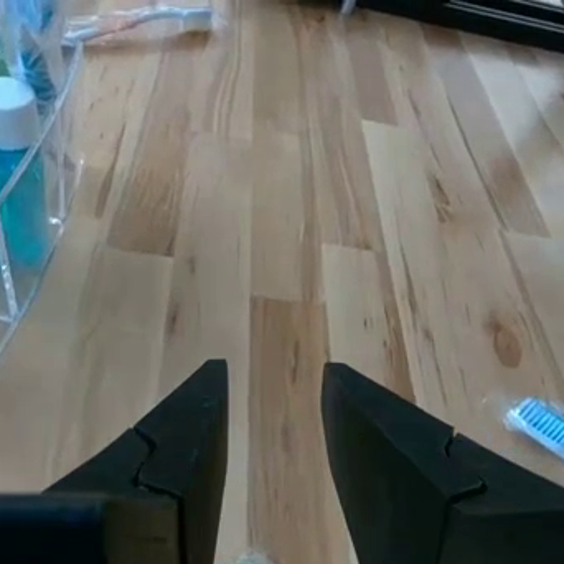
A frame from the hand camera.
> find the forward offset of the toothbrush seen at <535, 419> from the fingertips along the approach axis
13.5 centimetres
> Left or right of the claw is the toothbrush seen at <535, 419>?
Right
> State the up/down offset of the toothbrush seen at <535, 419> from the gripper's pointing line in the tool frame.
Down: 9.2 centimetres
